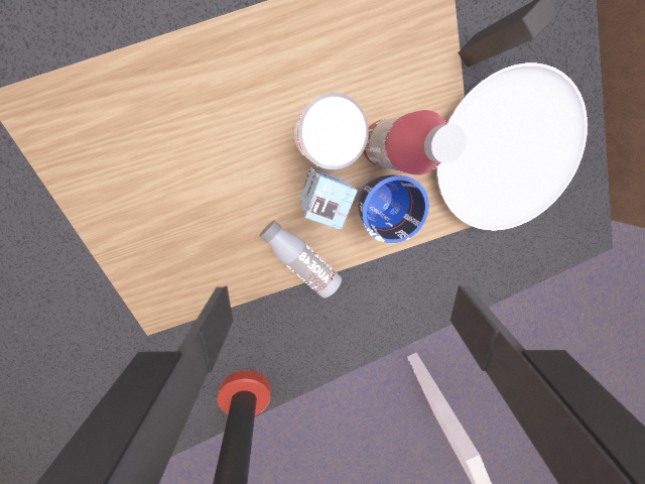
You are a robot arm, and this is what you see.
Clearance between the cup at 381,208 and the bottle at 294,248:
8.2 centimeters
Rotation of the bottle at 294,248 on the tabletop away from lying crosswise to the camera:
47°
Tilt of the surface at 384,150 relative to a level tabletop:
90°
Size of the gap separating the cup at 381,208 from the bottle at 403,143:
0.4 centimeters
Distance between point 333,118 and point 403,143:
7.0 centimeters
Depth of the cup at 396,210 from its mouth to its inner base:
7.6 centimeters
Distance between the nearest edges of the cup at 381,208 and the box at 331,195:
2.3 centimeters
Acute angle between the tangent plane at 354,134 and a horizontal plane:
0°
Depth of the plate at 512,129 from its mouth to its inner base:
2.0 centimeters
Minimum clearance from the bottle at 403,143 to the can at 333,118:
2.5 centimeters
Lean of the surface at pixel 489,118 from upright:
90°
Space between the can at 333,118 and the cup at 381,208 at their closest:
4.4 centimeters
